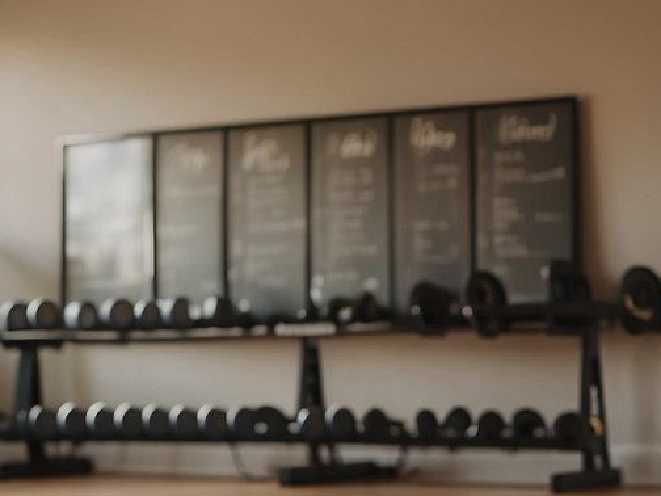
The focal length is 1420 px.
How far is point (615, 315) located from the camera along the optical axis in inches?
222

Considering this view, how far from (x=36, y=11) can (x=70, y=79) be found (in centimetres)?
42

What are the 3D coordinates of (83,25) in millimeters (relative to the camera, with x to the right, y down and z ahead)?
(-1231, -1107, 7088)

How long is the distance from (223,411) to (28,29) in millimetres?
2379

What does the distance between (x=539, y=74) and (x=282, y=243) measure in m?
1.35

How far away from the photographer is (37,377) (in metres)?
6.74

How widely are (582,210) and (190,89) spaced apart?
1956 millimetres

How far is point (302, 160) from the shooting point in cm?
656

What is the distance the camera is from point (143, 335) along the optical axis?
21.3 feet

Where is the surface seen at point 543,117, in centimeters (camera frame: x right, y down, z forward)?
(89, -54, 618)

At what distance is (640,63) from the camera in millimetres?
6096

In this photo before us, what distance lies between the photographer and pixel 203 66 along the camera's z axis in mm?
6836

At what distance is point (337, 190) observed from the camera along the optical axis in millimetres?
6493

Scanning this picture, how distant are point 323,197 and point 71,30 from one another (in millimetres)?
1641

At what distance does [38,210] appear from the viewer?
7132 mm

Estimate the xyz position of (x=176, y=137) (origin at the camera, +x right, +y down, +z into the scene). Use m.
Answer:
(-0.74, -0.53, 6.83)

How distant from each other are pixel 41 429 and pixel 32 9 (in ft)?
7.18

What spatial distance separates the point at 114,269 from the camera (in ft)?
22.6
